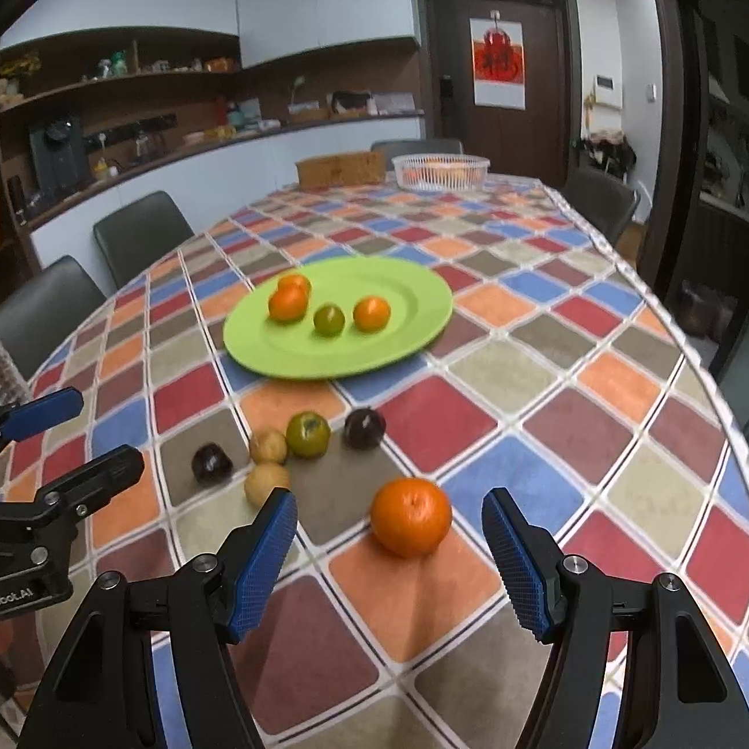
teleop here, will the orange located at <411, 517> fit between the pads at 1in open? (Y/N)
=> N
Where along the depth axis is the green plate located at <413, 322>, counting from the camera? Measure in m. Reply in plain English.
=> Along the camera's viewing axis, the green plate located at <413, 322> is 0.30m out.
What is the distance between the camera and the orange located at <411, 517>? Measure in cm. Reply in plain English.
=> The distance between the lens and the orange located at <411, 517> is 16cm.
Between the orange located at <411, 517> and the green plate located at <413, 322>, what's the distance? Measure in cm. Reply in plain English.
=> Taking depth into account, the orange located at <411, 517> and the green plate located at <413, 322> are 19cm apart.
